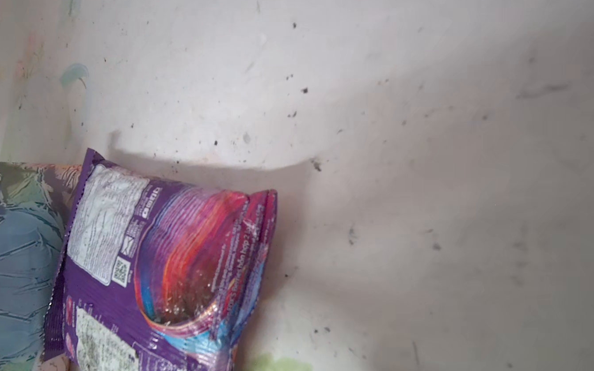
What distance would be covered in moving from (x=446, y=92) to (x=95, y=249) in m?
0.172

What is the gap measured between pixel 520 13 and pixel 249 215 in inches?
3.93

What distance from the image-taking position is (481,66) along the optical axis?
108 millimetres

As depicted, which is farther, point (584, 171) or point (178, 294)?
point (178, 294)

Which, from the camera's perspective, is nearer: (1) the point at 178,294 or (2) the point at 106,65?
(1) the point at 178,294

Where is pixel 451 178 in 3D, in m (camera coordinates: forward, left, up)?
(0.105, -0.048, 0.001)

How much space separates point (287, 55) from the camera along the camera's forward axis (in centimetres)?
14.1

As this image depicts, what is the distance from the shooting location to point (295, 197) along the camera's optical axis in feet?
0.425

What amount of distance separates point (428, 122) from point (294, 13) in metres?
0.074

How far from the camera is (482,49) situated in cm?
10.8

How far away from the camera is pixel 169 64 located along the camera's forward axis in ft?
0.590

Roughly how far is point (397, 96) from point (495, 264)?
0.195 feet

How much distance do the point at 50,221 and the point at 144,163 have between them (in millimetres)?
73

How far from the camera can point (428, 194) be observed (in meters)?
0.107

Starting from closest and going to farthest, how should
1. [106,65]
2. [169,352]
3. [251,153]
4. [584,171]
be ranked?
[584,171], [169,352], [251,153], [106,65]

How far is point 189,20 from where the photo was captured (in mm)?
176

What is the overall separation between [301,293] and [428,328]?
46 mm

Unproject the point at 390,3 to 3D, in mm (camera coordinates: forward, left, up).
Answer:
(124, -31, 59)

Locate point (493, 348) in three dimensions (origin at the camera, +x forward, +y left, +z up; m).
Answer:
(0.093, -0.057, -0.045)

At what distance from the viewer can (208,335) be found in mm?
112

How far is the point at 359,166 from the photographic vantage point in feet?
0.391

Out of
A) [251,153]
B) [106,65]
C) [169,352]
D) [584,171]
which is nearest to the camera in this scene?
[584,171]

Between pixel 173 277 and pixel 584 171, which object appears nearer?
pixel 584 171
